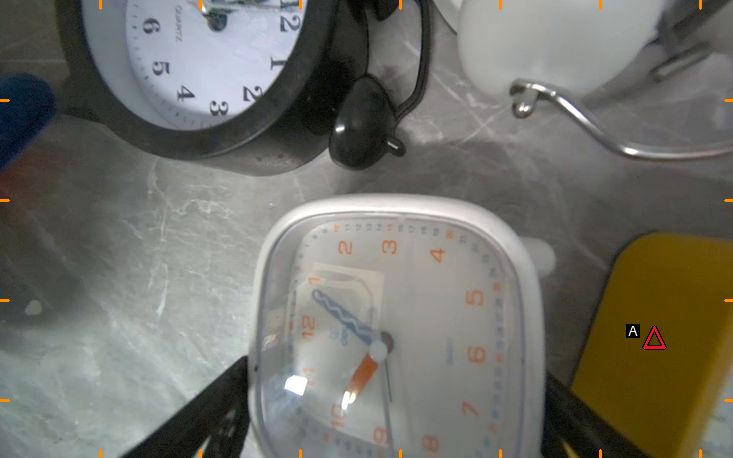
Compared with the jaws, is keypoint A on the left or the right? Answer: right
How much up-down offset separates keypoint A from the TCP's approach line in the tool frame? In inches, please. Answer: up by 0.8
